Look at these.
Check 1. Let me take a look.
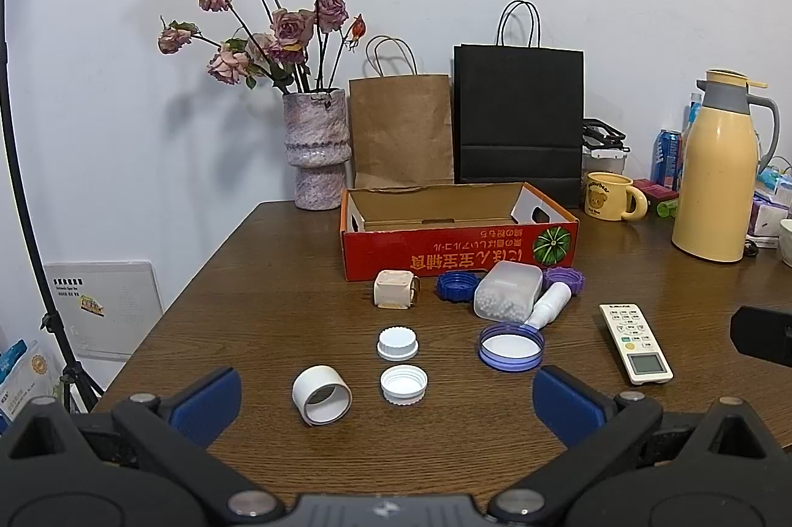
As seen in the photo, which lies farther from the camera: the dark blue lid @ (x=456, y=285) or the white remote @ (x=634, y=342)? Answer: the dark blue lid
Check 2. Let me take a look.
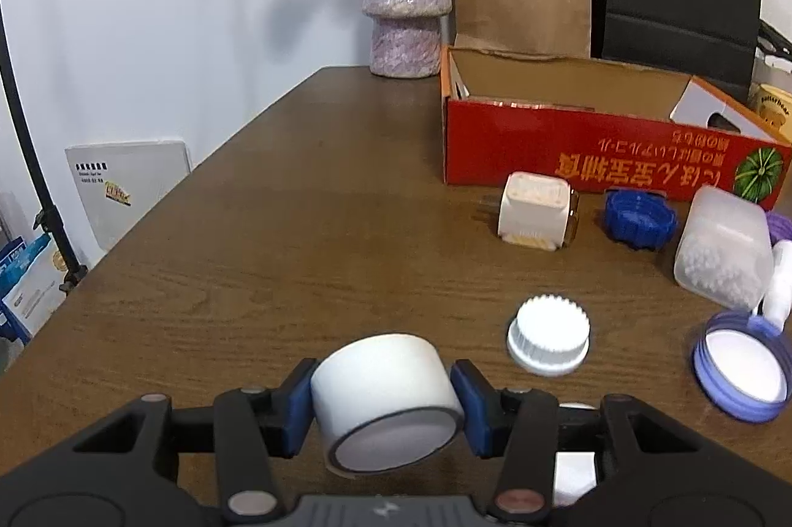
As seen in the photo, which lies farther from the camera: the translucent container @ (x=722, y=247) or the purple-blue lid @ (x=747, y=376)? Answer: the translucent container
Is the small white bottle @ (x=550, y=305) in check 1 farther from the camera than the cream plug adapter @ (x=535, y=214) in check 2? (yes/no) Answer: yes
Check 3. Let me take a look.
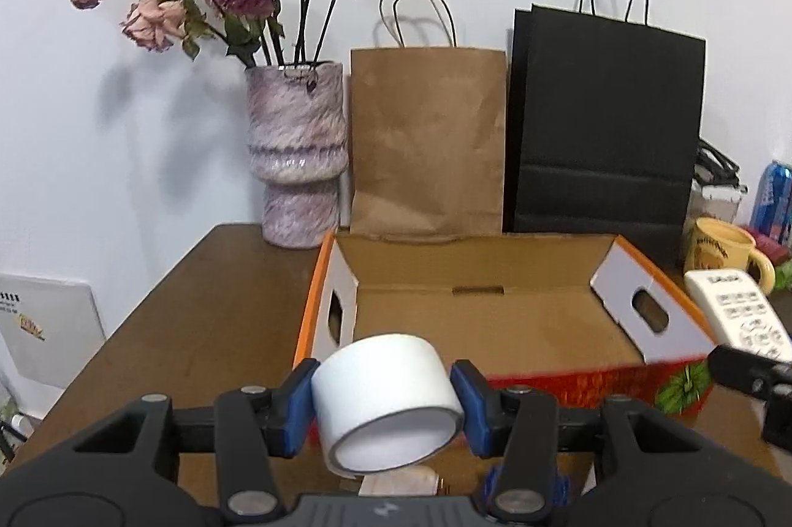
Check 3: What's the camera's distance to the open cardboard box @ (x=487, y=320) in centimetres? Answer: 45.6 centimeters
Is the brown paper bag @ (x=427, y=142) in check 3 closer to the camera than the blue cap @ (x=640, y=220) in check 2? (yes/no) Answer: no
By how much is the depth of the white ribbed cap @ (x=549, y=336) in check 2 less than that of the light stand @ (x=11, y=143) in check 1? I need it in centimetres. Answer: 43.9 centimeters
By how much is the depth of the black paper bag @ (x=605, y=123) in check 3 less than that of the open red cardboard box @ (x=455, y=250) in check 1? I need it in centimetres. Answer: 9.9 centimeters
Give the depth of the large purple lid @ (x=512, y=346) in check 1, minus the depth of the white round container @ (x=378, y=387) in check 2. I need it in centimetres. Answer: 34.2 centimeters
